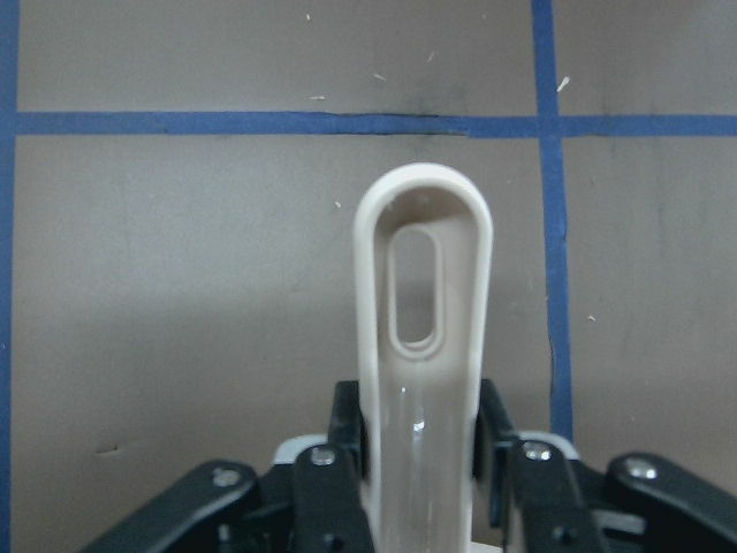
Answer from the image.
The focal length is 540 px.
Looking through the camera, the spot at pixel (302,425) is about 9.1in away.
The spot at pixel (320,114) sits 9.3in from the camera.
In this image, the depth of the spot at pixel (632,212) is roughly 9.6in.
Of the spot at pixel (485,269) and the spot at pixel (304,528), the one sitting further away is the spot at pixel (485,269).
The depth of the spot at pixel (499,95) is 9.5in.
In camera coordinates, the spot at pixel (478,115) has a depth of 9.5in.
